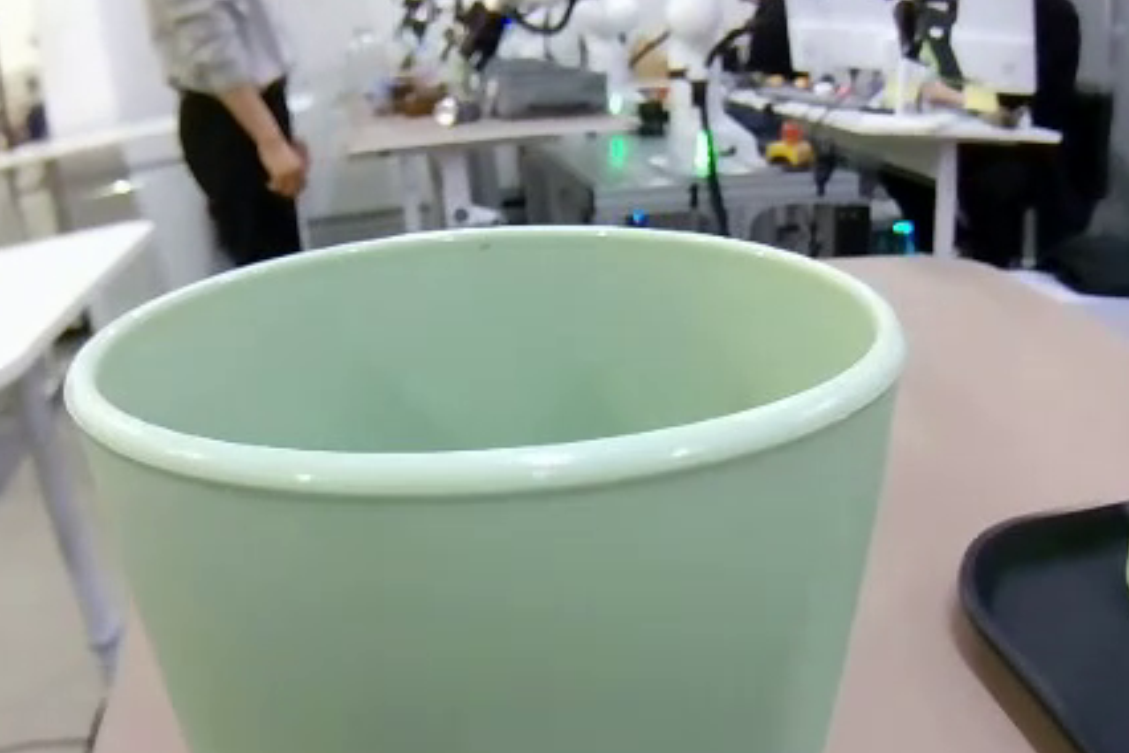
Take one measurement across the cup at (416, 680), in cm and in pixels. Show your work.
Physical size ≈ 5.9 cm
Edge pixels: (165, 680), (836, 680)
Size in pixels = 836 - 165 = 671 px
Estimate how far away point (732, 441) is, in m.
0.060
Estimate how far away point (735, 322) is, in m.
0.110
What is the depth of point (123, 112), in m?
3.085
